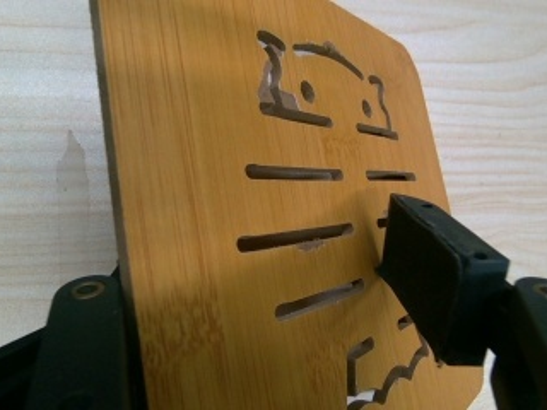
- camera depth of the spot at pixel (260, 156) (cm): 8.6
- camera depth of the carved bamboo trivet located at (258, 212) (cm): 8.2
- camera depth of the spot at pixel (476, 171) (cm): 17.1
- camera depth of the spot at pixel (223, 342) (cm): 7.0
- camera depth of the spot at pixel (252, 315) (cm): 7.5
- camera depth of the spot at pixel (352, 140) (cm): 11.4
